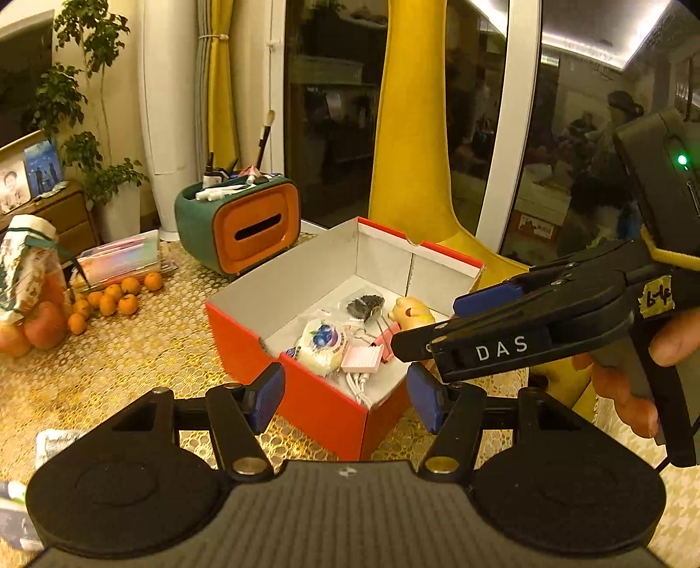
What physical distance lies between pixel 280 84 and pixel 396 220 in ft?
3.766

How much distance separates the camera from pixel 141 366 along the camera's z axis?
0.370 m

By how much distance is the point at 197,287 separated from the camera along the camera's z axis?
51.7 cm

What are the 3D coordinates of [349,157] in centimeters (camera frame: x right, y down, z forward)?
(1.9, -84.7, 196.2)

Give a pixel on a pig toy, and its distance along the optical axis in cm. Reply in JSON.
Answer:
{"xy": [414, 313], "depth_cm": 41.3}

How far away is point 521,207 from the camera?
1.029m

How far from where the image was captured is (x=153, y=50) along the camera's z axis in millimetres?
1015

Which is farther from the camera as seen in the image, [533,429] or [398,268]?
[398,268]

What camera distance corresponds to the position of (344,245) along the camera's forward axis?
497 mm

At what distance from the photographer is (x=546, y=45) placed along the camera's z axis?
0.620 meters

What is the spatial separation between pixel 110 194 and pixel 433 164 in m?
1.462

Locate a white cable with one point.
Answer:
(359, 387)

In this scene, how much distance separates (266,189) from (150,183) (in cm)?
140.5

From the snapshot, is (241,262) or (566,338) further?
(241,262)

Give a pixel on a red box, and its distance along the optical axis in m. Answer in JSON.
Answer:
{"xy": [315, 385], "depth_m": 0.251}

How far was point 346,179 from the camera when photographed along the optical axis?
1.985 meters

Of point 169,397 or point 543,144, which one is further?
point 543,144

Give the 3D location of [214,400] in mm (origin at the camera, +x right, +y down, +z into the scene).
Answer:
(-40, 33, 89)

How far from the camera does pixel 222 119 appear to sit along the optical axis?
4.325 feet

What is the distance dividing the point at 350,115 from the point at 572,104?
1428 millimetres
